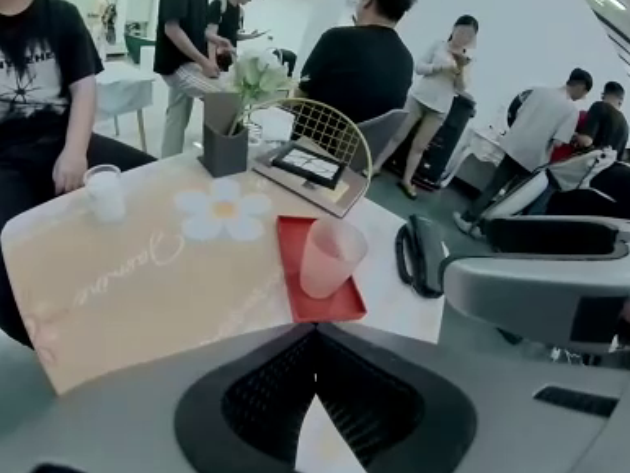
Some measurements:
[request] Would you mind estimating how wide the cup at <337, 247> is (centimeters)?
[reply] 6.3cm
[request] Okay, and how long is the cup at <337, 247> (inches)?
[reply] 4.3in
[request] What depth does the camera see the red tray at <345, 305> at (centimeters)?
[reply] 32.6cm
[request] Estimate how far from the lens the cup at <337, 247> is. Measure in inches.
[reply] 12.7in
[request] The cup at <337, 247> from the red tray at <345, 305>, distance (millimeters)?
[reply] 86mm
